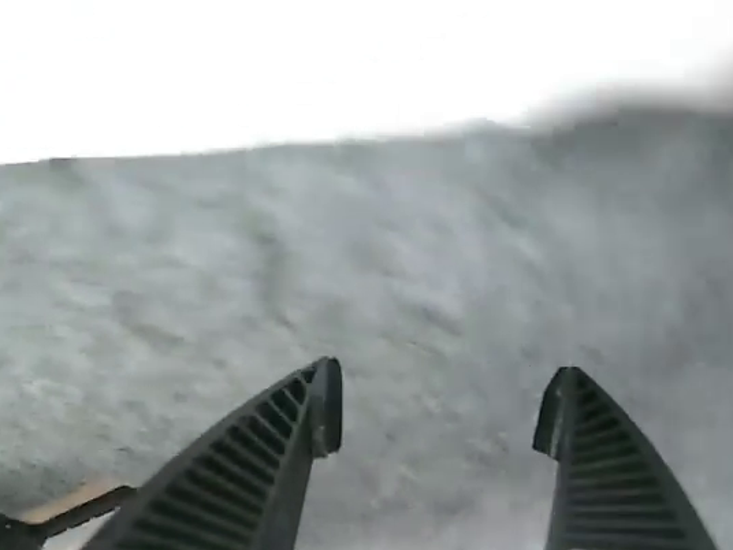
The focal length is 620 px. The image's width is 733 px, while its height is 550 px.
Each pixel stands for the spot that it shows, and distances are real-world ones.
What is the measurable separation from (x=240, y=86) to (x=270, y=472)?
0.109m

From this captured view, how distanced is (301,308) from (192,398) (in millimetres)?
62

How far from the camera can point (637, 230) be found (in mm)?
177

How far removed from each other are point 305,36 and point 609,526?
0.426 ft

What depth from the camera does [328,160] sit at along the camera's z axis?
0.175m

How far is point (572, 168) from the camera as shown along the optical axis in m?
0.169

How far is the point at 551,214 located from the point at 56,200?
0.149m

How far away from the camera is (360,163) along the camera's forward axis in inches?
6.88

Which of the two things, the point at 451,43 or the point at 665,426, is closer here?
the point at 451,43

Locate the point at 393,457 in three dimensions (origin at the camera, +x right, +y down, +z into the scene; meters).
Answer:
(0.010, 0.069, 0.235)

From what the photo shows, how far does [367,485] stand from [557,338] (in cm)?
9.8

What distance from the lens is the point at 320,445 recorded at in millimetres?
121

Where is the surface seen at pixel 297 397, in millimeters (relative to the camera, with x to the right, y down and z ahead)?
(-14, 24, 124)

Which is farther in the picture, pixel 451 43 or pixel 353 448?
pixel 353 448

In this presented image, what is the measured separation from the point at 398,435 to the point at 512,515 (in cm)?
6.0

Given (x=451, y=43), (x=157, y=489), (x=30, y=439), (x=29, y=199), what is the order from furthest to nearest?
(x=30, y=439) > (x=29, y=199) > (x=451, y=43) > (x=157, y=489)

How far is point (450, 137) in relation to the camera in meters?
0.168

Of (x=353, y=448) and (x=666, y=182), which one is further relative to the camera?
(x=353, y=448)

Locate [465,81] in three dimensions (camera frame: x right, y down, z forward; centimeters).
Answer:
(2.6, -5.0, 16.0)

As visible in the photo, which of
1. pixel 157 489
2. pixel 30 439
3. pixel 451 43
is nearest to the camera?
pixel 157 489

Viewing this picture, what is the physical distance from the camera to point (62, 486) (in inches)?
10.45

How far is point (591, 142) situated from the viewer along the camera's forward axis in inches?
6.50

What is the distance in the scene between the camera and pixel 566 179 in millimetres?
171
